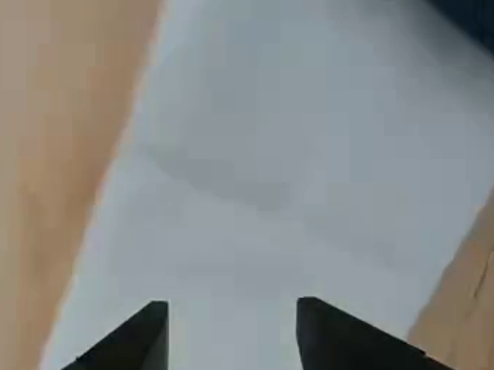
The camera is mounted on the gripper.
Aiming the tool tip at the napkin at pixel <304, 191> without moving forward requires 3 cm right and 1 cm up.
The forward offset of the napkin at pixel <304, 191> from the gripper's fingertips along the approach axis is 8 cm.
